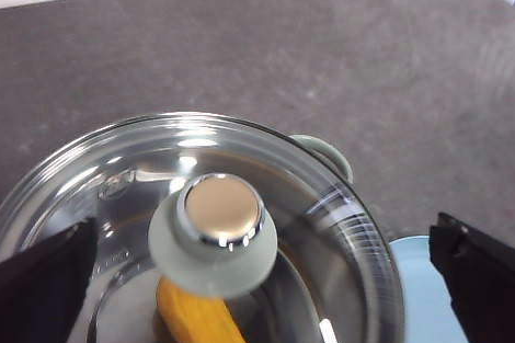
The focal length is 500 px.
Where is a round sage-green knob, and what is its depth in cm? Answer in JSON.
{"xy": [214, 233], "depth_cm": 24.7}
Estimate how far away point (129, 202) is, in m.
0.361
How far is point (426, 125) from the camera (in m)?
0.641
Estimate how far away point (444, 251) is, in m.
0.126
